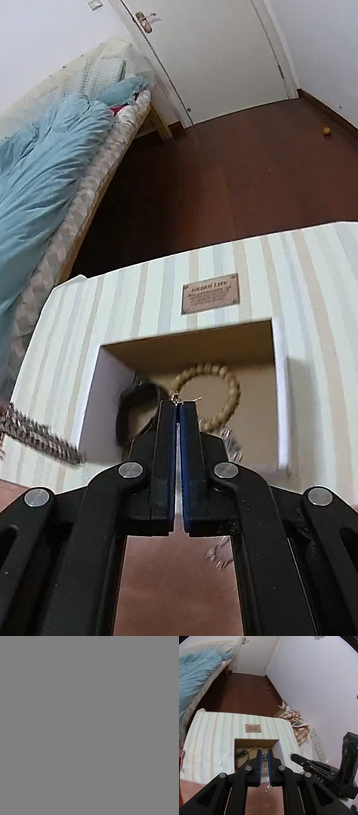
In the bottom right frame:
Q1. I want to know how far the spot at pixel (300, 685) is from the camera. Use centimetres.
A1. I'd estimate 100 centimetres.

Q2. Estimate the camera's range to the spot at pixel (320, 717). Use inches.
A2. The camera is 30 inches from the spot at pixel (320, 717).

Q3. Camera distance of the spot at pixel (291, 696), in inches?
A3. Close to 47 inches.

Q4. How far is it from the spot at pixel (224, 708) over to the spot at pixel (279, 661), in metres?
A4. About 1.52 metres, straight-line.

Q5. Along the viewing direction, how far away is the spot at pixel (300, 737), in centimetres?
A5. The depth is 82 centimetres.

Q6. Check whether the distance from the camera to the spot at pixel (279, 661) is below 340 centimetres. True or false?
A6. true

